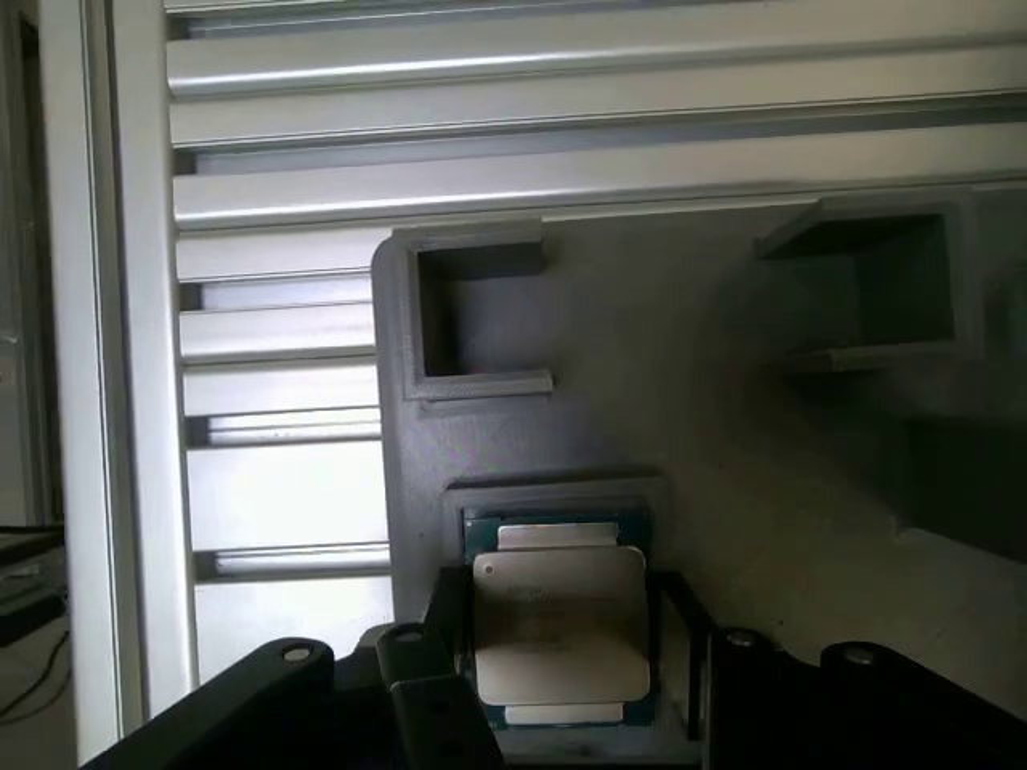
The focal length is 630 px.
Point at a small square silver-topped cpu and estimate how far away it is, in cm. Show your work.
Location: (562, 613)
Edge pixels: (558, 547), (563, 704)
Span in the image = sqrt((563 - 558)^2 + (704 - 547)^2) = 157 px
Physical span: about 3.6 cm
Distance from the camera = focal length * physical span / span in the image = 630 * 3.6 / 157 = 14.4 cm
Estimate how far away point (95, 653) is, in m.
0.179
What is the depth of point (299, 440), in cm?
18.2
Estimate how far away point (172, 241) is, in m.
0.182
